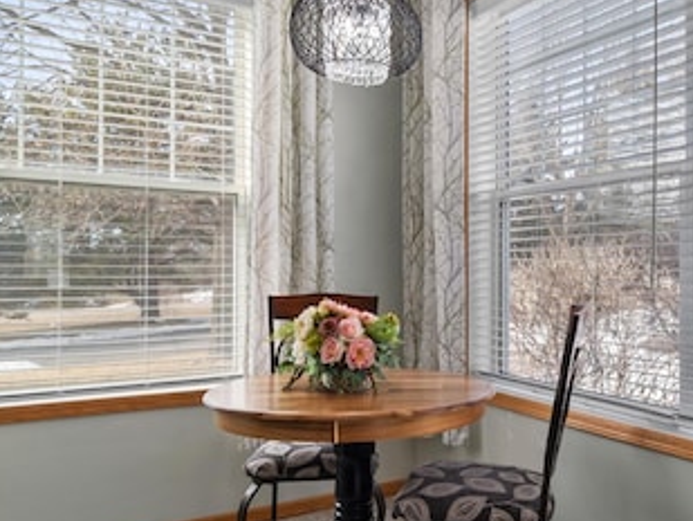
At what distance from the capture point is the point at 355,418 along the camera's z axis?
1.99m

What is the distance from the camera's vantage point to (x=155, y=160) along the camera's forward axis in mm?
3354

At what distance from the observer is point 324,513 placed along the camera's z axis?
3.47 m

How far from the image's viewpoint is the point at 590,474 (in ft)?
8.31

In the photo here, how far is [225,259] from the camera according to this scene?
347 cm

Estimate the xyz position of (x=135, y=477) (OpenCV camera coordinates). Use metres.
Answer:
(-0.85, 0.91, 3.23)

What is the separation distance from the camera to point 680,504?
2.13 m

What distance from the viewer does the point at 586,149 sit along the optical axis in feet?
8.79

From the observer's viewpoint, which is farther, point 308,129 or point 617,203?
point 308,129

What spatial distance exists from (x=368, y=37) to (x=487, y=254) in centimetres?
120

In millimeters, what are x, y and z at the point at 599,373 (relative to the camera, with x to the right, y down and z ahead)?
(945, 425, 2594)

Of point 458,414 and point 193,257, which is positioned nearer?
point 458,414

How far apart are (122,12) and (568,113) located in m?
1.89

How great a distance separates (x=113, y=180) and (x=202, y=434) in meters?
1.13

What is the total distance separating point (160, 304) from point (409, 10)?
65.1 inches

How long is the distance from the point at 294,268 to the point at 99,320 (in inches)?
31.9

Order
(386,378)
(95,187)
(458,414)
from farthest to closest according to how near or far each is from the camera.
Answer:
(95,187) → (386,378) → (458,414)

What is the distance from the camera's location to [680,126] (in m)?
2.24

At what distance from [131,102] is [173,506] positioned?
5.61 ft

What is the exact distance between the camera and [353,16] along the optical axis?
246 cm

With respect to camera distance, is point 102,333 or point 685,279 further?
point 102,333

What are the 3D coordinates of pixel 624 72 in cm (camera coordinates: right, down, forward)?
(98, -67, 248)

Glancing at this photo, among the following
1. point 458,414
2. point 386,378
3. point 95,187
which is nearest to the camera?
point 458,414
